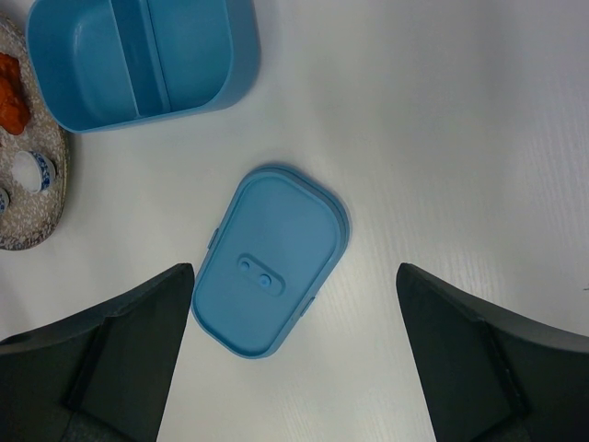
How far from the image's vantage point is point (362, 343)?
30.3 cm

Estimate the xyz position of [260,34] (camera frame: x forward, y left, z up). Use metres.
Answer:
(0.260, 0.027, 0.138)

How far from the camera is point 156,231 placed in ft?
1.151

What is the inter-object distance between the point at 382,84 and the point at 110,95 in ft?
0.784

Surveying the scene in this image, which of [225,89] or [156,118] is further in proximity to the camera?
[156,118]

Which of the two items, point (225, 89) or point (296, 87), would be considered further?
point (296, 87)

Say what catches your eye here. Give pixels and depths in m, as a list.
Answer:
- lid (271, 272): 0.306 m
- box (138, 55): 0.279 m

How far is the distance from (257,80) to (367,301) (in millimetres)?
192

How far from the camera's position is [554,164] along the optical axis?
0.714ft

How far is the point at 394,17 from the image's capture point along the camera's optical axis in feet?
0.743

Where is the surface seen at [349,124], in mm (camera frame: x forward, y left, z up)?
(256, -36, 71)

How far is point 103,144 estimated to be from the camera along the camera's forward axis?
34.4 centimetres

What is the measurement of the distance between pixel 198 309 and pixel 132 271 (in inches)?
3.55

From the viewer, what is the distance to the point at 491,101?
22.0 centimetres

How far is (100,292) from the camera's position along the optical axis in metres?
0.408

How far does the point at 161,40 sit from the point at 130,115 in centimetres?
7.2

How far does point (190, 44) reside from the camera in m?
0.279
